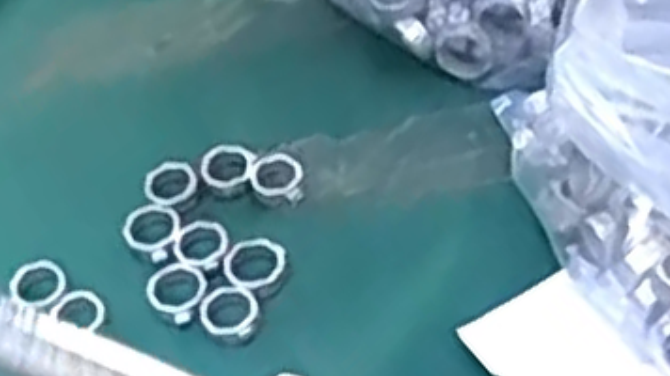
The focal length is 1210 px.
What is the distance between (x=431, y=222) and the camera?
0.45 m

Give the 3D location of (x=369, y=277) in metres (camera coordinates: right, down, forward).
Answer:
(0.013, 0.033, 0.441)

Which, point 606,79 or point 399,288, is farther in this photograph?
point 399,288

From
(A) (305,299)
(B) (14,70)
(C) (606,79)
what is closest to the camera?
(C) (606,79)

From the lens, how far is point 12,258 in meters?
0.46

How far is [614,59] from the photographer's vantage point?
37.3cm

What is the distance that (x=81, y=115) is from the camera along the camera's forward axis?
0.51 meters

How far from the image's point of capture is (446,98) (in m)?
0.49

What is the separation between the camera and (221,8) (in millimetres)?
534

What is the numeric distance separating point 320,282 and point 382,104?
9.0 centimetres

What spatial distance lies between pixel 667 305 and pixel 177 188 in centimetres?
19.3

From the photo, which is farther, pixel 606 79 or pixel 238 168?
pixel 238 168

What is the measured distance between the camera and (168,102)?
19.91 inches

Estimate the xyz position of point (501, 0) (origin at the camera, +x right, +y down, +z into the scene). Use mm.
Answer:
(65, -73, 478)

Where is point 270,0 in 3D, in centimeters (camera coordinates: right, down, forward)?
(-2.8, -8.1, 52.8)

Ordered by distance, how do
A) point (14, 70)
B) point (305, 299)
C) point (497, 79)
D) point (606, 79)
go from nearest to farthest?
point (606, 79), point (305, 299), point (497, 79), point (14, 70)

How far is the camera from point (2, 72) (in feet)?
1.76

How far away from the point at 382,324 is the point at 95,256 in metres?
0.11

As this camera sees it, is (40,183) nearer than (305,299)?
No

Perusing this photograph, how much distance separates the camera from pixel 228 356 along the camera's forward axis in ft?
1.38

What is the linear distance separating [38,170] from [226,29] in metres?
0.10

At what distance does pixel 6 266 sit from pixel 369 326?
142 mm

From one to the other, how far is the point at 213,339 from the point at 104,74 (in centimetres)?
15.5
